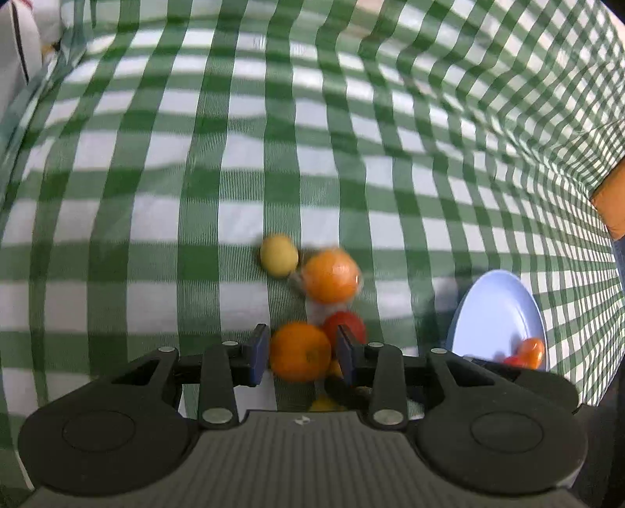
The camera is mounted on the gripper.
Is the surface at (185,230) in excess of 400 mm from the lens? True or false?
False
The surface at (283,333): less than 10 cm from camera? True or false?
False
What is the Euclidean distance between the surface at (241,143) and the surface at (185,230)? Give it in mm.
Somewhere around 84 mm.
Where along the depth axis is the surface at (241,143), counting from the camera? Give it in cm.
Around 21 cm.
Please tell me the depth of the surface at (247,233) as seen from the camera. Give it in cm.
About 20 cm.
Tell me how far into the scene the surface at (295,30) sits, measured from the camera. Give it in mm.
The depth is 270 mm.
